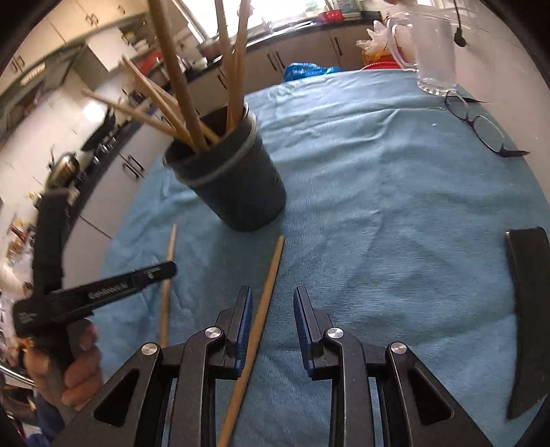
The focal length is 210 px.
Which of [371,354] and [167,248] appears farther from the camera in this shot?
[167,248]

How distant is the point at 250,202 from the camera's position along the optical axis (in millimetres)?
177

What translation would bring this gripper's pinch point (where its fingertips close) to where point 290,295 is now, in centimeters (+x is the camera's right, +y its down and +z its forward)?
(1.4, 0.9, 3.2)

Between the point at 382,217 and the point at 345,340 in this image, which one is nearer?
the point at 345,340

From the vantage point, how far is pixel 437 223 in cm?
13.6

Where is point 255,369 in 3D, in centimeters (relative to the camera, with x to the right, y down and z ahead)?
(-1.2, 10.1, 13.9)

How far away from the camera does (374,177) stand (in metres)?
0.182

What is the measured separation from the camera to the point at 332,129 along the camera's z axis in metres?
0.243

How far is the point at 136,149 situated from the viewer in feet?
3.032

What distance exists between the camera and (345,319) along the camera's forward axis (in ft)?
0.442

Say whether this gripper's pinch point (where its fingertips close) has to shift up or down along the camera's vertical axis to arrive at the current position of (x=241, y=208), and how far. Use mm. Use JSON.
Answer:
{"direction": "up", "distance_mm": 61}

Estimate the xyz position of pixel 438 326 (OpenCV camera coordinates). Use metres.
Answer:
(0.115, 0.061, 0.102)

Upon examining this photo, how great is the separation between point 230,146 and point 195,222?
145 mm

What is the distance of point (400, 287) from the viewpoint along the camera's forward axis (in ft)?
0.421

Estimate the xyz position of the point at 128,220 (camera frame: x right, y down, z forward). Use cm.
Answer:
(-28.6, -3.5, 35.4)

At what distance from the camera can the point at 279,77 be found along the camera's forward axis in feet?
3.489

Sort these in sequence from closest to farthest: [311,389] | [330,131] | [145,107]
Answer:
[311,389] → [330,131] → [145,107]

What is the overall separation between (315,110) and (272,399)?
1.189ft

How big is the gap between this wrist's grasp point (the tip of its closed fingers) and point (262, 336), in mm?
47

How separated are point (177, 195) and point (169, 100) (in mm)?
179

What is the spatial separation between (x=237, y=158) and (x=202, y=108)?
1597 mm

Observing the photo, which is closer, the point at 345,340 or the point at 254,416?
the point at 345,340

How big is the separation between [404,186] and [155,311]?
29.3cm

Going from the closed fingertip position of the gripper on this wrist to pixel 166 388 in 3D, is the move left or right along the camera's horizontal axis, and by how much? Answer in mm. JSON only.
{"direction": "left", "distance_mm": 42}

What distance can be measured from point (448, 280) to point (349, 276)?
8.1cm

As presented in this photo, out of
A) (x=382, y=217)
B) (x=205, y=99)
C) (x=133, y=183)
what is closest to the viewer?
(x=382, y=217)

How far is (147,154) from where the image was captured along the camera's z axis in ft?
3.286
